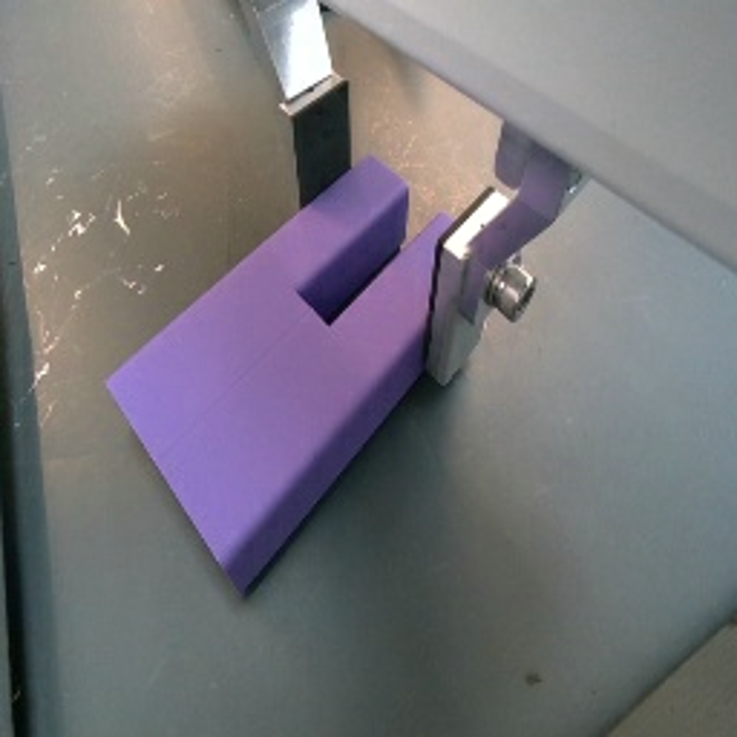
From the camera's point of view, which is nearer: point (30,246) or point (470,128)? point (30,246)
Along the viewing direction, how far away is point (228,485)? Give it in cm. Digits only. 11.3
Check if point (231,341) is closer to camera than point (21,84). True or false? True
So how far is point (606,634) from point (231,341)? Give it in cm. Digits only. 11.7
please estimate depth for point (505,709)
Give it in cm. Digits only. 10.7
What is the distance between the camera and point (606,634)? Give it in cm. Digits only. 11.4
